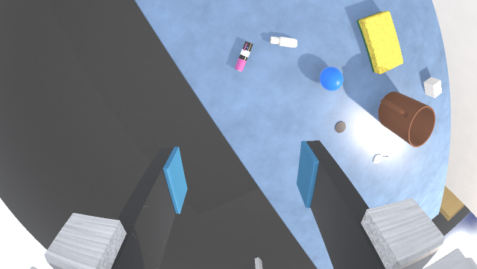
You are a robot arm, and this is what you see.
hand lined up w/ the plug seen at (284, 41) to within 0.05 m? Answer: no
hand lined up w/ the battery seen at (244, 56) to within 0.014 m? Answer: no
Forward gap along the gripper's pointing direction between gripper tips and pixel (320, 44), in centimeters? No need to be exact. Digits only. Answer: 29
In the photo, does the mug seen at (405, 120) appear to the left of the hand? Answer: no
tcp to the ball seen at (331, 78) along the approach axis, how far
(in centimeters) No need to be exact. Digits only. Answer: 25
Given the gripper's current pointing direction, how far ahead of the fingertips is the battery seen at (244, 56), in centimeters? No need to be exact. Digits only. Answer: 27
